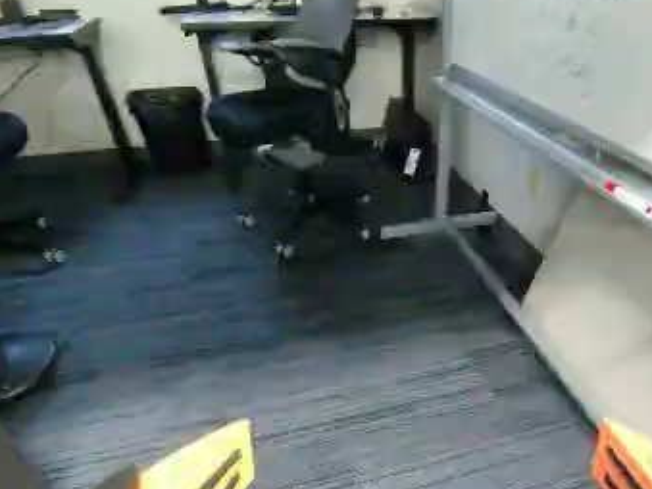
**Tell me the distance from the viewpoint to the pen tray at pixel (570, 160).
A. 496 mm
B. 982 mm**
B. 982 mm

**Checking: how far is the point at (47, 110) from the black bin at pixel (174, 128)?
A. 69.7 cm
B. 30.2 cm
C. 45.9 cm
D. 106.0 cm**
A. 69.7 cm

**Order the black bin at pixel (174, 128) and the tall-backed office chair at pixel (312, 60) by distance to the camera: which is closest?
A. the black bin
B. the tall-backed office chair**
B. the tall-backed office chair

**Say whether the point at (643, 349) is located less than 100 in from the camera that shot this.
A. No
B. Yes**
B. Yes

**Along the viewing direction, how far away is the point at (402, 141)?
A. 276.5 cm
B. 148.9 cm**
A. 276.5 cm

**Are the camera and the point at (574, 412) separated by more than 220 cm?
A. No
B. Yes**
A. No

